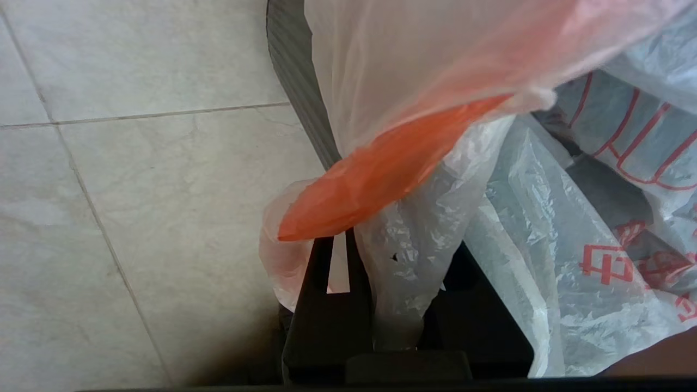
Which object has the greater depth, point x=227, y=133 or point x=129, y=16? Point x=227, y=133.
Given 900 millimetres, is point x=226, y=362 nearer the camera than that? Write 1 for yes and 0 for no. 1
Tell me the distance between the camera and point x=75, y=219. 365 millimetres.
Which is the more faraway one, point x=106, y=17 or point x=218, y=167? Point x=218, y=167.
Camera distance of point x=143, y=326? 469 millimetres.
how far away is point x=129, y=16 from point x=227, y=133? 127 millimetres.
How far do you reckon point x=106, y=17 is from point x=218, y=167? 161 millimetres.
